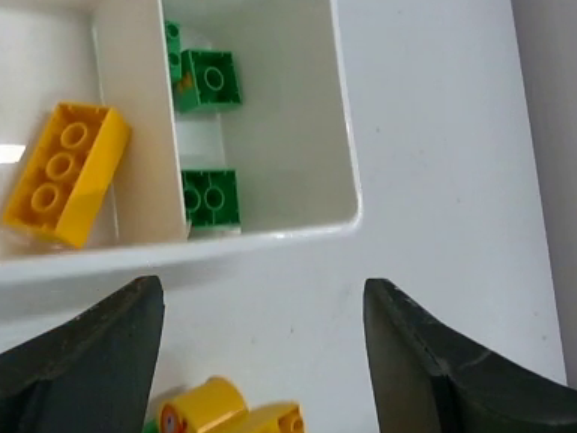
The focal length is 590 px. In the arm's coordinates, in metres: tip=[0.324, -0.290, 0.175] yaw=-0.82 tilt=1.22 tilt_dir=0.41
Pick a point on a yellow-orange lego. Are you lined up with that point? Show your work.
Yellow-orange lego: at (56, 200)
Where the gripper would land if lowered vertically: (37, 315)
Gap right in the picture ≈ -0.009 m, ignoring height (the point only appears right of the landing spot because of the viewpoint)
Gap up in the picture ≈ 0.048 m
Picture right, in the arm's axes = (cos(yaw), sin(yaw)) = (cos(-0.82), sin(-0.82)) = (0.682, -0.731)
Picture up, in the arm's axes = (-sin(yaw), cos(yaw)) = (0.731, 0.682)
Move = gap right × picture right + gap up × picture up = -0.009 × (0.682, -0.731) + 0.048 × (0.731, 0.682) = (0.029, 0.039) m
New position = tip + move = (0.324, -0.290) + (0.029, 0.039) = (0.353, -0.251) m
Distance to move = √(0.029² + 0.039²) = 0.049 m
Lined up (within 0.02 m)? 0.049 ≥ 0.02, so no
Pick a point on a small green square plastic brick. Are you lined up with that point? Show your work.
Small green square plastic brick: at (209, 87)
Where the gripper would land if lowered vertically: (37, 315)
Gap right in the picture ≈ 0.071 m
Gap up in the picture ≈ 0.125 m
Picture right, in the arm's axes = (cos(yaw), sin(yaw)) = (cos(-0.82), sin(-0.82)) = (0.682, -0.731)
Picture up, in the arm's axes = (-sin(yaw), cos(yaw)) = (0.731, 0.682)
Move = gap right × picture right + gap up × picture up = 0.071 × (0.682, -0.731) + 0.125 × (0.731, 0.682) = (0.140, 0.033) m
New position = tip + move = (0.324, -0.290) + (0.140, 0.033) = (0.464, -0.257) m
Distance to move = √(0.140² + 0.033²) = 0.144 m
Lined up (within 0.02 m)? 0.144 ≥ 0.02, so no
